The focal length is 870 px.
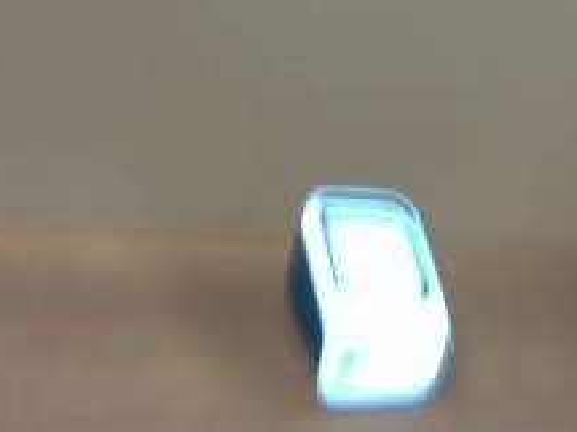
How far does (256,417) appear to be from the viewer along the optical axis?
0.571 metres

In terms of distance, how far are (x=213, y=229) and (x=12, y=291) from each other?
6.11 inches

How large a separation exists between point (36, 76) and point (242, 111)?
140 millimetres

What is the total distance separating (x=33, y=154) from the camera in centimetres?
64.2

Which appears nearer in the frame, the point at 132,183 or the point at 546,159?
the point at 132,183

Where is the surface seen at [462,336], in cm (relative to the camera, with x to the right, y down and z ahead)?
(14.0, 9.6, 68.4)

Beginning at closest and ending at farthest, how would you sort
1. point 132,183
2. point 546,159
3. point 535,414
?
point 535,414, point 132,183, point 546,159

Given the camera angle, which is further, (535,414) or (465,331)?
(465,331)

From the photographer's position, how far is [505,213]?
30.59 inches

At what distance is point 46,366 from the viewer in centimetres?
57.8

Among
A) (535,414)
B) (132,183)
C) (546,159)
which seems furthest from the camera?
(546,159)

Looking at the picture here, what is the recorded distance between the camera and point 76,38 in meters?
0.602

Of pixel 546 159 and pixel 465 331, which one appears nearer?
pixel 465 331

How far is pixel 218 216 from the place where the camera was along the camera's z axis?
707 mm

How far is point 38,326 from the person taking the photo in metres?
0.608

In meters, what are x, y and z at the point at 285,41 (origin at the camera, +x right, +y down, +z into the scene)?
(0.001, -0.125, 0.635)

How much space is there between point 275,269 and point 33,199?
7.22 inches

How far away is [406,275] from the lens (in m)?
0.605

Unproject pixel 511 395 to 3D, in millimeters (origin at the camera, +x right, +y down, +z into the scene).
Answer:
(166, 134, 632)

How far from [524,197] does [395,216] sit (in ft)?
0.614

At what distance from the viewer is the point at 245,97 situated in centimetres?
65.3

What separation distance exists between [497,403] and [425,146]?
0.220 meters

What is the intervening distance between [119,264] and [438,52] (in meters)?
0.288
